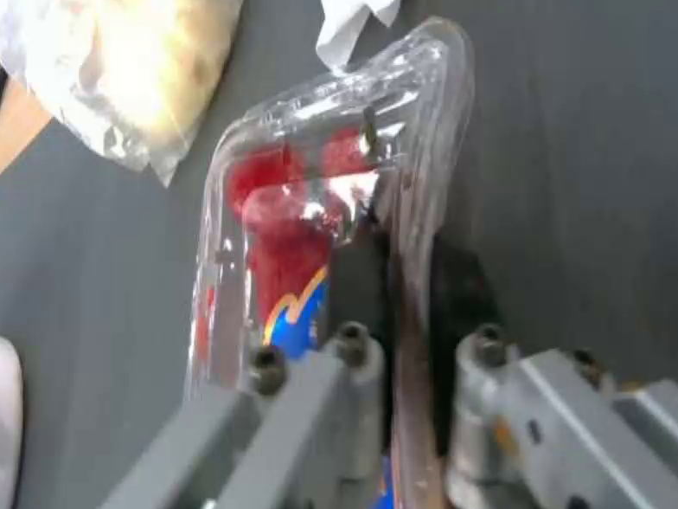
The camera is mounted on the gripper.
From where the camera sits, does the spot at <657, 66> lie nearer than the spot at <557, 473>? Return a boolean.
false

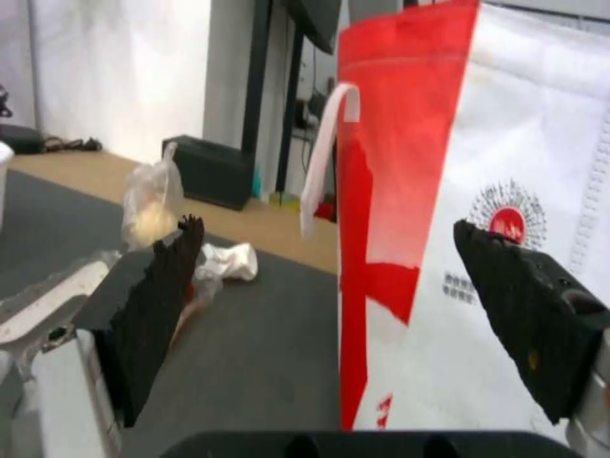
From where the camera sits, does the spot at <81, 137> lie nearer than the spot at <49, 305>? Return a boolean.
false

